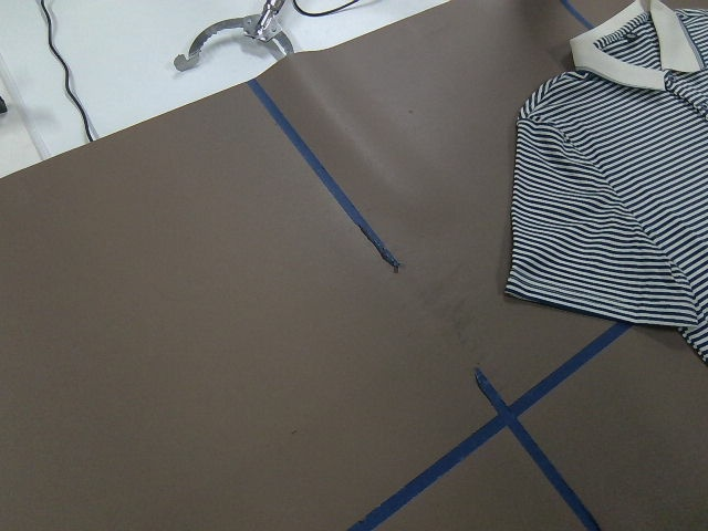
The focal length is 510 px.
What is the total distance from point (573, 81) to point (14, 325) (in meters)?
0.583

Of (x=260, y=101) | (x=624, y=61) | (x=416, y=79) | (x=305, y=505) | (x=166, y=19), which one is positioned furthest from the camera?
(x=166, y=19)

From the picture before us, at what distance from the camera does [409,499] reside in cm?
36.5

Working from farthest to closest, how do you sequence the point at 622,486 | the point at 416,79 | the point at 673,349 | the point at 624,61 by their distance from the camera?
1. the point at 624,61
2. the point at 416,79
3. the point at 673,349
4. the point at 622,486

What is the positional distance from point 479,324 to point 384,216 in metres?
0.128

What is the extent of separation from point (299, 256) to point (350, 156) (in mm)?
119

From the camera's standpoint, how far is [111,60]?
2.158 ft

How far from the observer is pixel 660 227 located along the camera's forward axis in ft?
1.612

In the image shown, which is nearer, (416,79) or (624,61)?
(416,79)

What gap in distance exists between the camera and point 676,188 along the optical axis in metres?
0.515

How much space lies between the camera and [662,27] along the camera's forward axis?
24.23 inches

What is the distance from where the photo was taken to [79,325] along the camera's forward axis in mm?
398

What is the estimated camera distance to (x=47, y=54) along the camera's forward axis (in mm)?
652

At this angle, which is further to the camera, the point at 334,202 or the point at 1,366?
the point at 334,202

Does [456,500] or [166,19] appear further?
[166,19]

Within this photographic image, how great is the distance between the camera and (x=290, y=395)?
390mm

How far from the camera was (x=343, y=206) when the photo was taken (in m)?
0.470

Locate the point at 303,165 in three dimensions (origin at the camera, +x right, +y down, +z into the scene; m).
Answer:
(-0.048, -0.097, 0.485)

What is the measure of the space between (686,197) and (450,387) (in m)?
0.321

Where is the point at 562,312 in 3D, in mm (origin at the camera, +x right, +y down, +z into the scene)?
(179, 38, 443)

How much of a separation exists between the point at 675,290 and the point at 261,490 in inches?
15.30

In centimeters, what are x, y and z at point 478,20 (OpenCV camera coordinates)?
(14.5, -29.1, 60.2)

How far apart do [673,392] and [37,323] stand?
0.510 m
